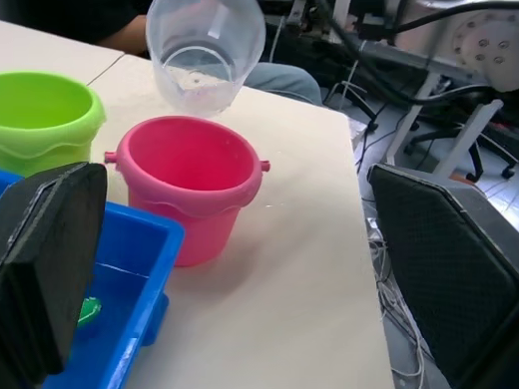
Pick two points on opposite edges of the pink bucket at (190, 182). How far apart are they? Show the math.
True span ~ 10.9 cm
Edges: (135, 127), (233, 224)
Apparent span = sqrt((233 - 135)**2 + (224 - 127)**2) = 138 px
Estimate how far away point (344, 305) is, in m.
0.331
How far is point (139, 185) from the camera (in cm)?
27.2
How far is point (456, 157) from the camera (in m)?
1.078
